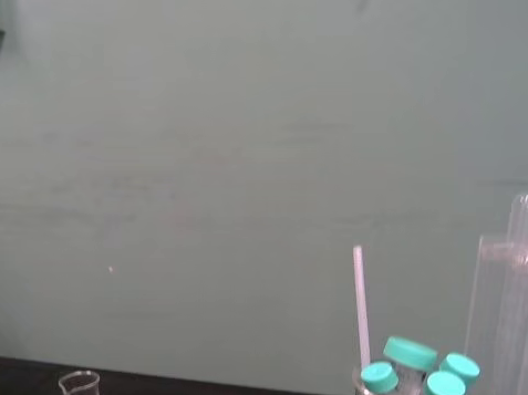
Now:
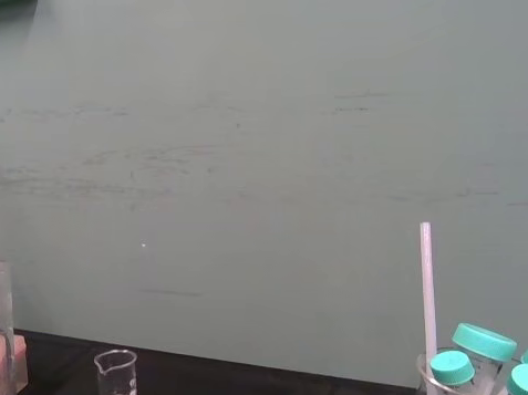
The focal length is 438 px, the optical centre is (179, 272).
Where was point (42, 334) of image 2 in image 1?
[8, 359]
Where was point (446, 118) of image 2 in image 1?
[387, 148]
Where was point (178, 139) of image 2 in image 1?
[142, 168]
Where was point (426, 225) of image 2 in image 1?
[359, 248]
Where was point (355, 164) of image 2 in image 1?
[308, 190]
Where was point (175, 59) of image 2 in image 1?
[137, 92]
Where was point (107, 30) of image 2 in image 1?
[73, 64]
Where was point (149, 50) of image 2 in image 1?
[113, 83]
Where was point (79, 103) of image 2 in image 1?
[45, 133]
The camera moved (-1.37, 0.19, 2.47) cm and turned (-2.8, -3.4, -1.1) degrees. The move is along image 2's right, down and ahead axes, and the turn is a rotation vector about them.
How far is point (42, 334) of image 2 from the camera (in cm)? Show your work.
Same point in image 1: (8, 359)
Lens distortion: small
With the camera's turn undone = (8, 359) rotated by (2.8, 3.4, 1.1) degrees = (37, 332)
Parallax in x = 37 - 42 = -5 px, too small to triangulate
Estimated depth ≈ 58.0 cm
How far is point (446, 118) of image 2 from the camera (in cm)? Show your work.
Same point in image 1: (387, 148)
Lens distortion: small
With the camera's turn undone = (387, 148) rotated by (2.8, 3.4, 1.1) degrees = (426, 125)
Parallax in x = 426 - 446 = -20 px
Pixels from centre = 426 - 179 = 247 px
Depth = (focal length · move right - pixels from centre · move ahead) / parallax = (438 · (-1.37) - 247 · 2.47) / (-20) = (-600.06 - 610.09) / (-20) = -1210.15 / (-20) = 60.5 cm
